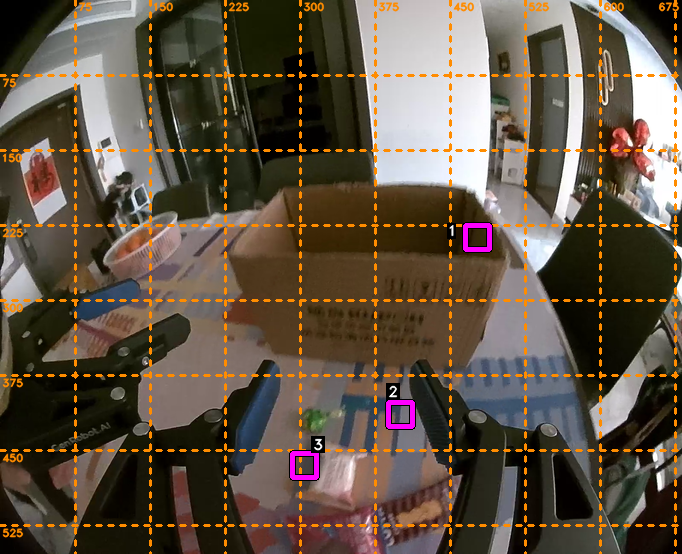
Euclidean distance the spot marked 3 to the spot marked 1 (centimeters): 29
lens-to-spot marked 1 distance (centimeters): 25
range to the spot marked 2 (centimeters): 24
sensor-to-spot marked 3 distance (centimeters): 21
